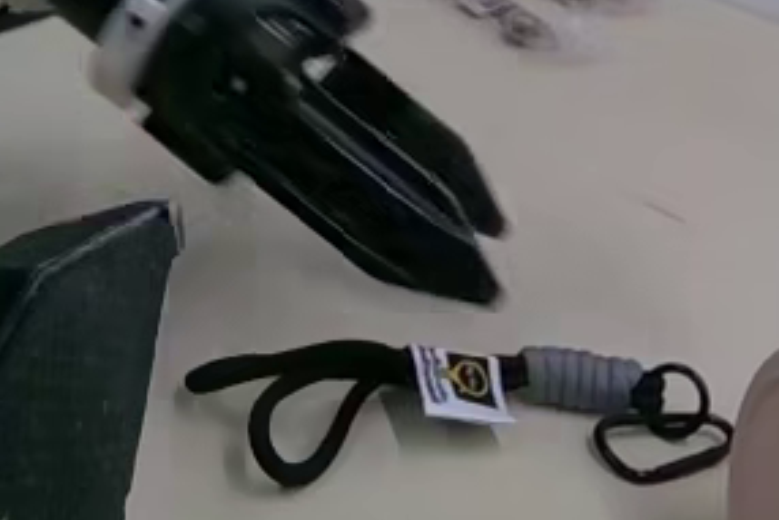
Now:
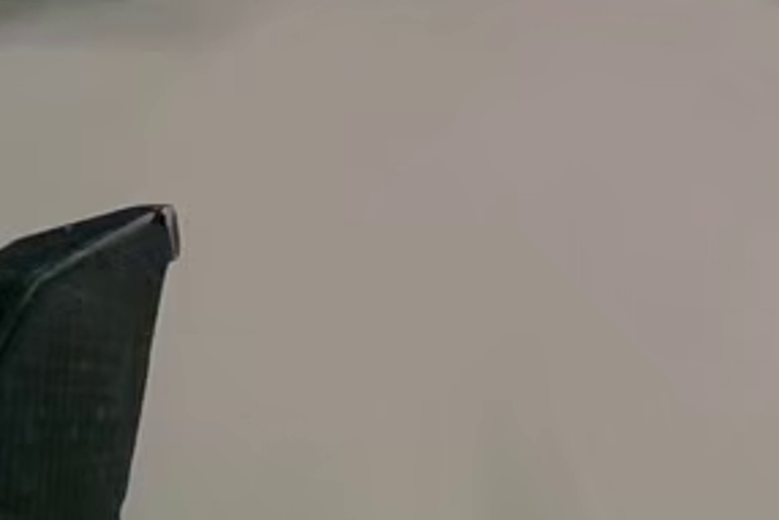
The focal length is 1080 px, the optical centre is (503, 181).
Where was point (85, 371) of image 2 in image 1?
on the gripper
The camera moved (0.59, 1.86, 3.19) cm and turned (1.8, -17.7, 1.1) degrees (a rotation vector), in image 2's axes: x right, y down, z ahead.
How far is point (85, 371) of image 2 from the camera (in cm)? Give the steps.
In image 1: it moves with the camera, so can't triangulate
Depth ≈ 8.0 cm
